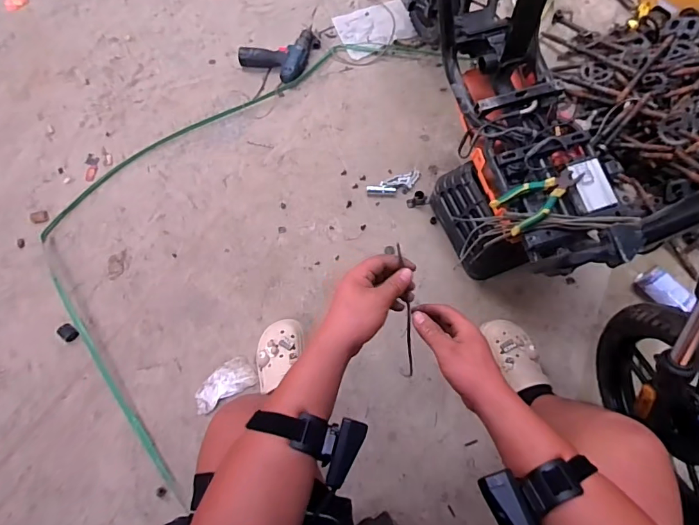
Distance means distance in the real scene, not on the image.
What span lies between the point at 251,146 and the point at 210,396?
69.7 centimetres

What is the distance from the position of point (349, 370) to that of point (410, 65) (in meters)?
0.947

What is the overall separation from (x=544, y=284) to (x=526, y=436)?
28.99 inches

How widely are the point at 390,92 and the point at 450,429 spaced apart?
0.957m

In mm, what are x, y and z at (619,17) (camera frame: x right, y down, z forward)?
(868, -786, 1392)

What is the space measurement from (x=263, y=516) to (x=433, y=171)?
1003 millimetres

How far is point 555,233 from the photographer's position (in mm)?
828

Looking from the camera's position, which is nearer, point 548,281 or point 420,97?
point 548,281

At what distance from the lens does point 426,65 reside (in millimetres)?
1348

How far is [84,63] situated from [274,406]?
1413 millimetres

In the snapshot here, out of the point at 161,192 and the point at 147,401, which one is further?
the point at 161,192

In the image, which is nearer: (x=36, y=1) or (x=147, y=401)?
(x=147, y=401)

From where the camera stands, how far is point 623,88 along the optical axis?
47.50 inches

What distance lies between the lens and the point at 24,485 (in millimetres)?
939

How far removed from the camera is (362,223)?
1175 millimetres

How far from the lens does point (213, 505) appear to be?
401 mm

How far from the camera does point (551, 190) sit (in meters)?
0.837

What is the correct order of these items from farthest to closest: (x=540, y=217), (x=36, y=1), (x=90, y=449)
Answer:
(x=36, y=1)
(x=90, y=449)
(x=540, y=217)

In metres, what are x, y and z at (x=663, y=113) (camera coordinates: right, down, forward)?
(0.834, -0.396, 1.152)

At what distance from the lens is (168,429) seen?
99.9 cm

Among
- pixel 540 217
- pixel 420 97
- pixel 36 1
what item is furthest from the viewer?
pixel 36 1

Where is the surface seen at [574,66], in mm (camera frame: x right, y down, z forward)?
(672, -585, 1295)

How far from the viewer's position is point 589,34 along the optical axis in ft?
4.368
